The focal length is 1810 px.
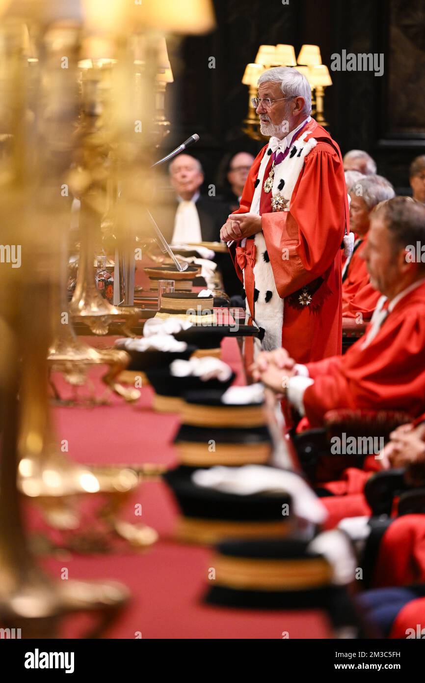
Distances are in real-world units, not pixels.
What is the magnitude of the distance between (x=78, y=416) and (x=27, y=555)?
6.44 feet

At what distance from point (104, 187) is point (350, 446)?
3.53 feet

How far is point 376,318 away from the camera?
18.3ft

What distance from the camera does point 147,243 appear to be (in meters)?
12.4

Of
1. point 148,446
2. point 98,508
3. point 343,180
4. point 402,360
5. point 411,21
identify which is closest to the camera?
point 98,508

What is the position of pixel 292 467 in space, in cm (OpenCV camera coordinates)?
(15, 23, 335)

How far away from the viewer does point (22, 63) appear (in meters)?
2.29

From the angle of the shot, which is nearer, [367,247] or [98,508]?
[98,508]

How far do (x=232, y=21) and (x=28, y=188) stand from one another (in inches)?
690

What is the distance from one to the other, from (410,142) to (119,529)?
17.2 metres

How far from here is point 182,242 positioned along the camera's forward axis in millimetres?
16031

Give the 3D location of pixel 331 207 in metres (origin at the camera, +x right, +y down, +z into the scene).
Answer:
(0.52, -0.59, 7.99)

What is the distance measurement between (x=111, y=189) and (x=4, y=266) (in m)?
3.55

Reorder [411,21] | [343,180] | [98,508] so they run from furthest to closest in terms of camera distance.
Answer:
[411,21] → [343,180] → [98,508]

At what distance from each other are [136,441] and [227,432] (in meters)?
0.27

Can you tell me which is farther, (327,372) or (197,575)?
(327,372)

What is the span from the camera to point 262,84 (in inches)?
329

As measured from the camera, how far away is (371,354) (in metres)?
5.26

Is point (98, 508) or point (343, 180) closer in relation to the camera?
point (98, 508)

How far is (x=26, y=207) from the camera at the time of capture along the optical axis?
2213 mm

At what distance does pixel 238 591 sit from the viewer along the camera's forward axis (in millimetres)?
2318

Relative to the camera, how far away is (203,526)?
275cm
